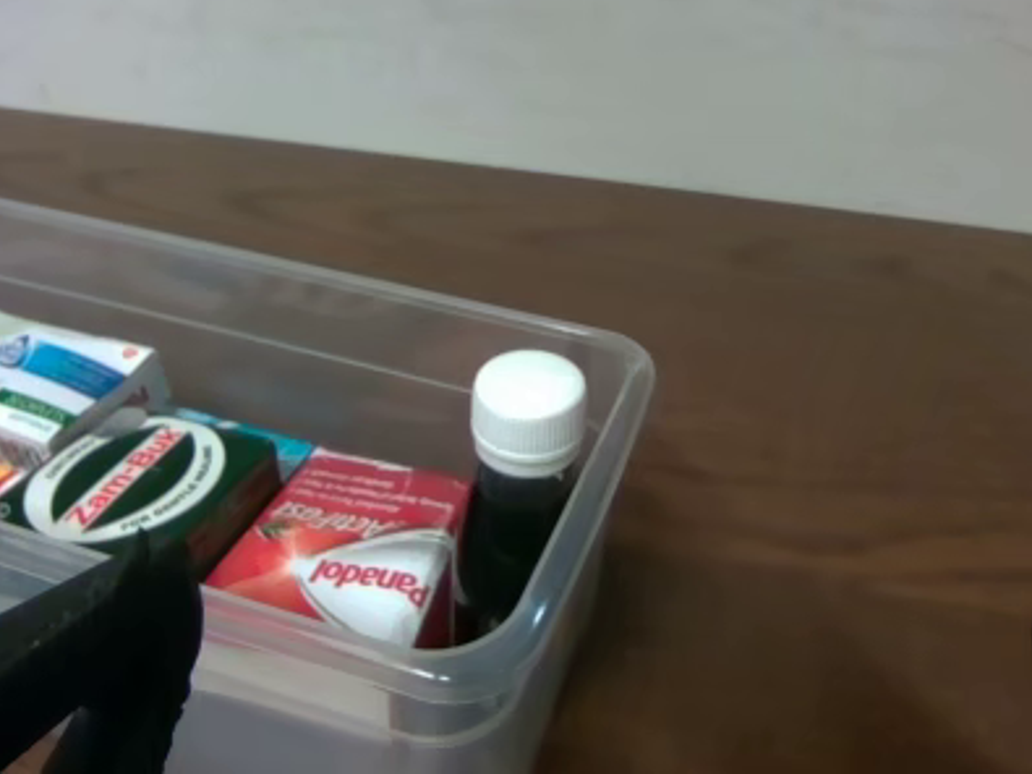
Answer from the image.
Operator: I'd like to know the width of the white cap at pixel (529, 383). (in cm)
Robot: Something like 2.7 cm.
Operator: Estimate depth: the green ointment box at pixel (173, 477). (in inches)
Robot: About 10.3 in.
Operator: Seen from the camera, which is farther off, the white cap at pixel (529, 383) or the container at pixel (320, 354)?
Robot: The container is further away.
